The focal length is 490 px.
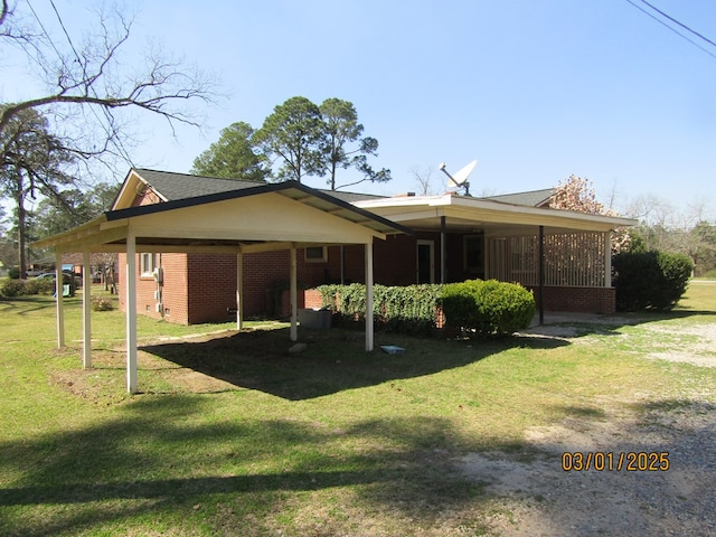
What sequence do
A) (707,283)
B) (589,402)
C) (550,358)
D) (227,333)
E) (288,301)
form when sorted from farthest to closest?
(707,283), (288,301), (227,333), (550,358), (589,402)

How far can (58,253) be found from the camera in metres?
9.19

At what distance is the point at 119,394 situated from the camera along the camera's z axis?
6414 millimetres

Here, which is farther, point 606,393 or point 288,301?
point 288,301

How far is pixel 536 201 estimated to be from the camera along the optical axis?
20281mm

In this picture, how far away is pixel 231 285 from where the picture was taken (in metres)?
14.8

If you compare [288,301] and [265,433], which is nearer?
[265,433]

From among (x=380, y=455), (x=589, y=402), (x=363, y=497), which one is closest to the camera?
(x=363, y=497)

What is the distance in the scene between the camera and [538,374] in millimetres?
7309

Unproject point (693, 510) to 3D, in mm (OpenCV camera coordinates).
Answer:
(2226, 1609, 3285)

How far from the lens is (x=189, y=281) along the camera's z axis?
45.6 ft

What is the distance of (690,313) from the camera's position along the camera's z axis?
1501cm

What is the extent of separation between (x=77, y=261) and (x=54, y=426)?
46.4m

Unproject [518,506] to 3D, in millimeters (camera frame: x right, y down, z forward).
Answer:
(1089, 1612, 3354)

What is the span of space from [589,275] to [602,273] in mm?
421

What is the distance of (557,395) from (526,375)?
106 cm

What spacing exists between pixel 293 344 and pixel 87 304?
3877mm

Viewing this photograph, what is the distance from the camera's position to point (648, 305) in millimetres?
15891

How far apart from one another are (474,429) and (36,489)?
12.5ft

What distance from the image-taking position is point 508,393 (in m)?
6.30

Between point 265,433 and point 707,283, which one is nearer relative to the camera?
point 265,433

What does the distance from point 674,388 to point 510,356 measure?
254 cm

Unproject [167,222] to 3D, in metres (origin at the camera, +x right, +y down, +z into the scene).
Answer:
(-2.47, -0.60, 6.41)
